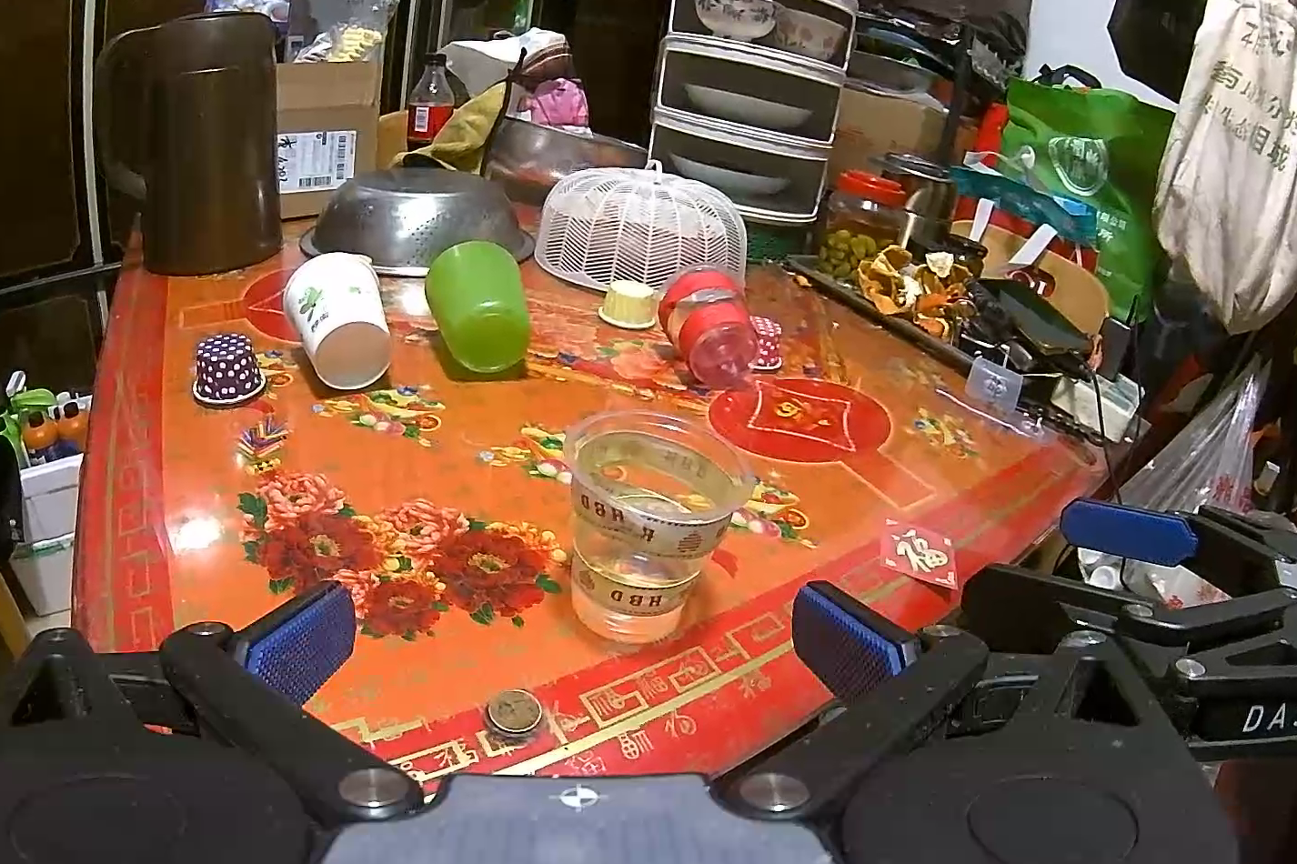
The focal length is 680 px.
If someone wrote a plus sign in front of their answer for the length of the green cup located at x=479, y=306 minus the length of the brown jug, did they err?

yes

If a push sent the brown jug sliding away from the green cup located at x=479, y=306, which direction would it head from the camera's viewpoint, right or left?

left

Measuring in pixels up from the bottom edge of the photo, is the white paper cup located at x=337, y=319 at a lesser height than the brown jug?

yes

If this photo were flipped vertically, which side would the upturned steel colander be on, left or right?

left

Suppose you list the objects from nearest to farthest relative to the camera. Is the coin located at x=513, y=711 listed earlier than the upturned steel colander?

yes

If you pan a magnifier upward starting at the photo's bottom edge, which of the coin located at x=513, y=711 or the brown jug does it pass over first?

the coin

